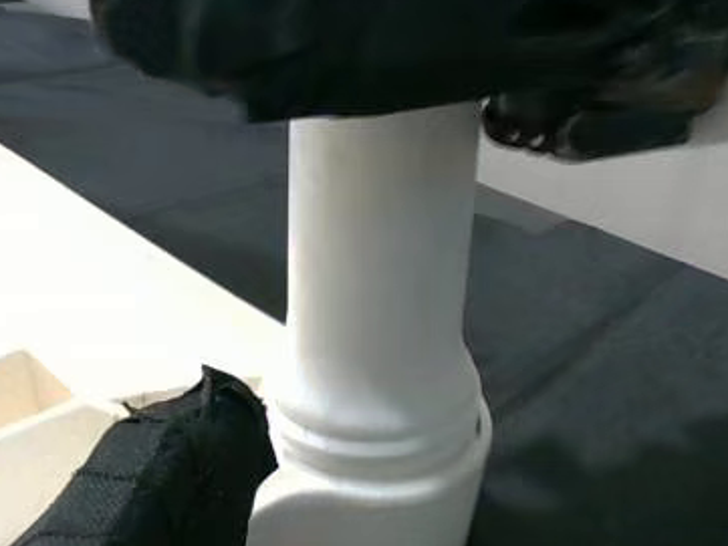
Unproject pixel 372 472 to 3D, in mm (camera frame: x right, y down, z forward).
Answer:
(2, 46, 190)

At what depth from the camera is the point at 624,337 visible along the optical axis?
0.354 meters

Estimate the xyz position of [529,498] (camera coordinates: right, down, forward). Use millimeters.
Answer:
(53, 72, 254)

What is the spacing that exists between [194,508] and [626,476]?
0.221 metres

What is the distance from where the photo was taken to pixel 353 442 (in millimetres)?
188

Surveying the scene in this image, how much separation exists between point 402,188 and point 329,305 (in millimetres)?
32

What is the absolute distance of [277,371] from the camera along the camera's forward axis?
0.198m

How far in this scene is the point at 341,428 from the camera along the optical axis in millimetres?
187

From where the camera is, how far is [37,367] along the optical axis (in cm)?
23.0

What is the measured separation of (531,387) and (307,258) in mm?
164

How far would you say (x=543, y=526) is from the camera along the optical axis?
243 millimetres

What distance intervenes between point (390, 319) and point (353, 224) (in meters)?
0.023

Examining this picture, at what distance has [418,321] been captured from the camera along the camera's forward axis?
178 millimetres

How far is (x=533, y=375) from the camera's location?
1.054 ft

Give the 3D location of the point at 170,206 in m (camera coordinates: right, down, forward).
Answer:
(-0.096, -0.033, 0.431)

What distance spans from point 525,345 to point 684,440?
7.9cm

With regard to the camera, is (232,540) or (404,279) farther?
(404,279)

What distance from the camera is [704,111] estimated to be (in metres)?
0.138

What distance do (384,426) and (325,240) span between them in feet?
0.150
